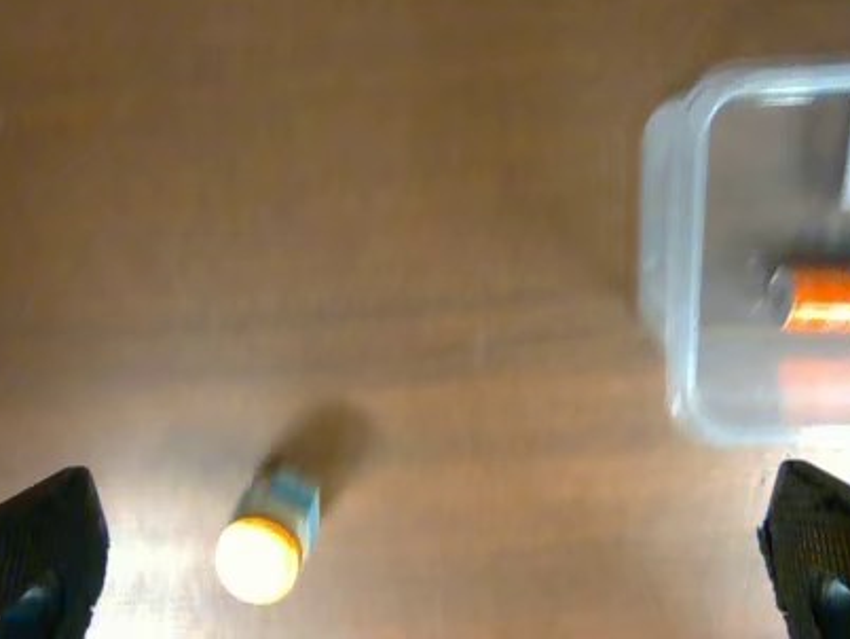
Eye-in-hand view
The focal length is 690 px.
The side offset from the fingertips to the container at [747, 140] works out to 143 mm right.
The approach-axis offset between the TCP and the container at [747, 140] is 244 mm.
